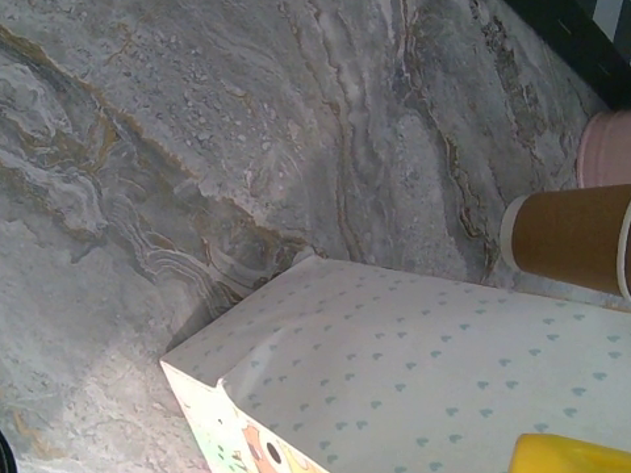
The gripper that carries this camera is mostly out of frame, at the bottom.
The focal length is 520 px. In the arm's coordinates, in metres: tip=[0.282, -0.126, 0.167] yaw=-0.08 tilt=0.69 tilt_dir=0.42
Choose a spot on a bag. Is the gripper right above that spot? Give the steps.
Bag: pixel (431, 379)
Spot straight below the gripper: (32, 317)
Offset right in the image ~ 0.095 m
Offset up in the image ~ -0.010 m
Image right, in the arm's axes = (cos(yaw), sin(yaw)) = (cos(-0.08), sin(-0.08)) = (0.997, -0.080)
Image up, in the arm's axes = (-sin(yaw), cos(yaw)) = (0.080, 0.997)
Move = offset right * image right + offset up * image up = 0.095 * (0.997, -0.080) + (-0.010) * (0.080, 0.997) = (0.094, -0.018) m
Target = tip + move = (0.282, -0.126) + (0.094, -0.018) = (0.376, -0.144) m
Distance to move = sqrt(0.094**2 + (-0.018)**2) = 0.096 m
Lined up (within 0.02 m)? 0.096 >= 0.02, so no
